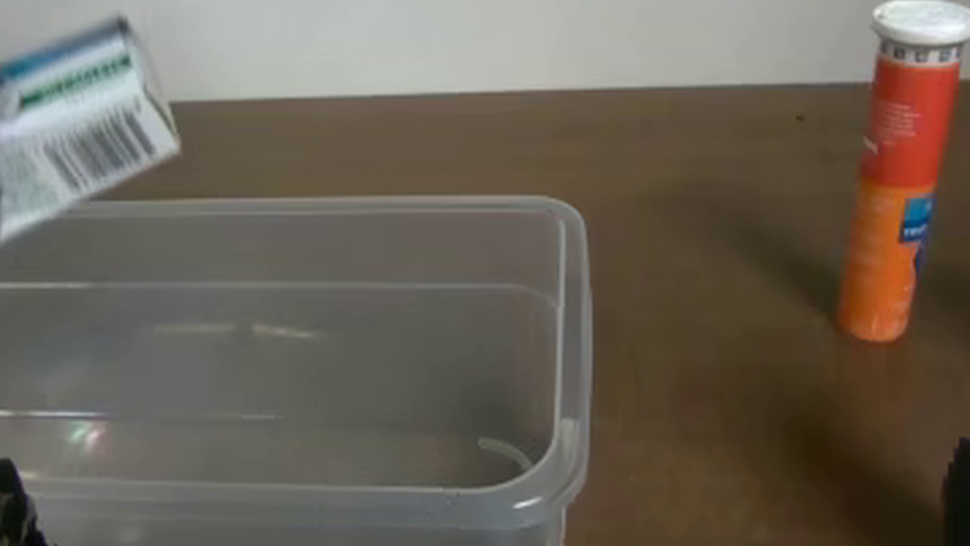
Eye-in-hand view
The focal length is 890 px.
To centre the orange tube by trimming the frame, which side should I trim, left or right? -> left
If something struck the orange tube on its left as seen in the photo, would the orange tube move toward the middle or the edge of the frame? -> the edge
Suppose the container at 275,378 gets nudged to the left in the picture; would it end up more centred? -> no
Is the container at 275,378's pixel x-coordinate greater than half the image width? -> no
